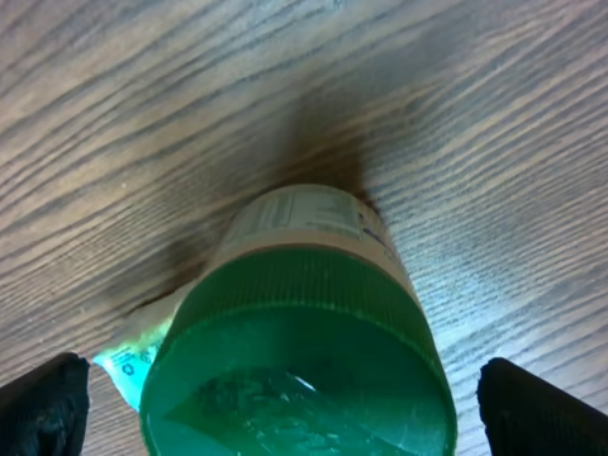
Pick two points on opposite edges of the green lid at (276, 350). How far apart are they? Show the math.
Physical span ≈ 5.4 cm
Opposite edges: (161, 350), (435, 350)
Apparent span = 435 - 161 = 274 px
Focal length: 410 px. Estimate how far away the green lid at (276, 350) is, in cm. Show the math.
Depth = focal length × physical span / apparent span = 410 × 5.4 / 274 = 8.1 cm
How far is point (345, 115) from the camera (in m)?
0.143
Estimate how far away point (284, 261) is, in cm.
8.9
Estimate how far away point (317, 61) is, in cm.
13.7
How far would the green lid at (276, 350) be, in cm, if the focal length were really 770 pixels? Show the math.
Depth = focal length × physical span / apparent span = 770 × 5.4 / 274 = 15.2 cm
